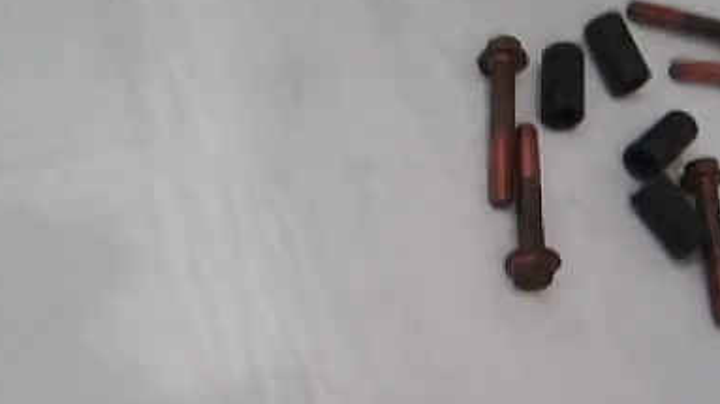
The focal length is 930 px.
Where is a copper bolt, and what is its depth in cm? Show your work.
Pixel: (702, 181)
Endpoints: (703, 158), (714, 321)
Apparent size = √((714 − 703)² + (321 − 158)²) = 163 px
Actual size ≈ 7.0 cm
Depth = focal length × actual size / apparent size = 930 × 7.0 / 163 = 39.9 cm
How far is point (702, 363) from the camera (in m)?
0.36
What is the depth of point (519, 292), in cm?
34.1
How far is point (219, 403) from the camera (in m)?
0.28
